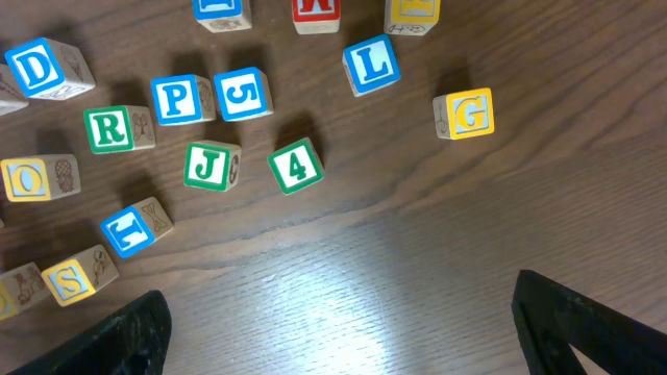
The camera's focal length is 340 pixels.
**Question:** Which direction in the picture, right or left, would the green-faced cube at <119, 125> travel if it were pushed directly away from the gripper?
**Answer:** left

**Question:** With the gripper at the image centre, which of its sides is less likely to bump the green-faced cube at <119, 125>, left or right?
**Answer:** right

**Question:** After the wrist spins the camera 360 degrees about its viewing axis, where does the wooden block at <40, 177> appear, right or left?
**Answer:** left

